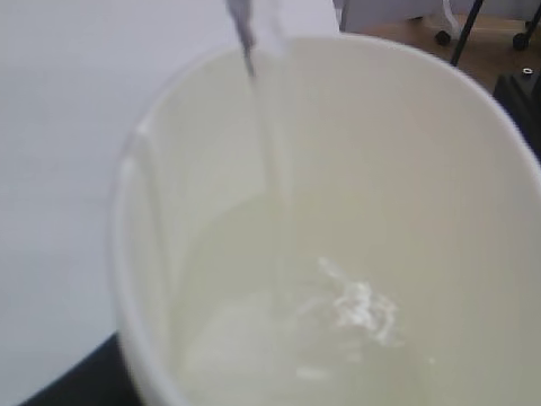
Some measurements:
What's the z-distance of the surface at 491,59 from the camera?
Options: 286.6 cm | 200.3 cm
200.3 cm
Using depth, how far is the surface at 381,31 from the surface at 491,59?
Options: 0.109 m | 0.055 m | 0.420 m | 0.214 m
0.420 m
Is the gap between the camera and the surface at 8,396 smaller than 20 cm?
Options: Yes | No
No
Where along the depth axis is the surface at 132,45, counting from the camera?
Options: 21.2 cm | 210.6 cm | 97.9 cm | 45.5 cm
45.5 cm
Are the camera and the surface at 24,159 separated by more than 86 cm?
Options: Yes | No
No
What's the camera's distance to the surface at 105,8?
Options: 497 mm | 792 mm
497 mm
